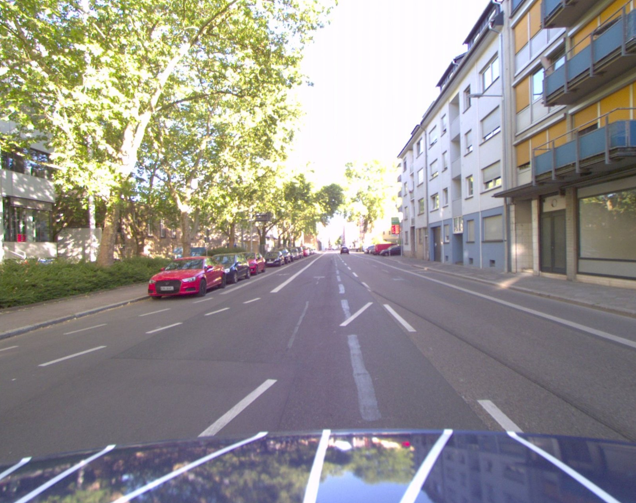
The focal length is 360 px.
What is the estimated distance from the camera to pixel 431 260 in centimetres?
3179

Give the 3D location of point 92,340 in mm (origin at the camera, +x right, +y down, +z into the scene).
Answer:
(-4580, 1798, 7485)

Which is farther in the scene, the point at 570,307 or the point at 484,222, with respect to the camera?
the point at 484,222

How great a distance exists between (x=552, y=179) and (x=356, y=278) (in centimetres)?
962

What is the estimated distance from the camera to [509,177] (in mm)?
17099

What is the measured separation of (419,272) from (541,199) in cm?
844

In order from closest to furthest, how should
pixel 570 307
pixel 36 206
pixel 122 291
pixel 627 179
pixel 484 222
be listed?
pixel 570 307, pixel 627 179, pixel 122 291, pixel 484 222, pixel 36 206

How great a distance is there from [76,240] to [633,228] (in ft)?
144

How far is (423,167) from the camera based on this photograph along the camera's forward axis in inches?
1325

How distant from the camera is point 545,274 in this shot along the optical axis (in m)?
14.5

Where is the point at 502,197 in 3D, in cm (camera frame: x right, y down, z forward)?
(842, -247, 1607)

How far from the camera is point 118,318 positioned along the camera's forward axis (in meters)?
9.93

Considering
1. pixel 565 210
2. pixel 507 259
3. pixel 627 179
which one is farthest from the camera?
pixel 507 259

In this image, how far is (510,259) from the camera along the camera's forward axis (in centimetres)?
1722

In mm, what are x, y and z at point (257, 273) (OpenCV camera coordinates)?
(-3683, 1365, 22476)

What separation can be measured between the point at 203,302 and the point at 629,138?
1290 cm

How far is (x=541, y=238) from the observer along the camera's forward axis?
14.7 m

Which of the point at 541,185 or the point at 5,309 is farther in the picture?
the point at 541,185

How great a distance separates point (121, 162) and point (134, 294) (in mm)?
5636

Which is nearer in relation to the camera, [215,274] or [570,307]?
[570,307]

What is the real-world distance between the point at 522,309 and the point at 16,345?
38.0ft

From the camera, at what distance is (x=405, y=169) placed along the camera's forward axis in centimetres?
4263

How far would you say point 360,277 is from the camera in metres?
18.6
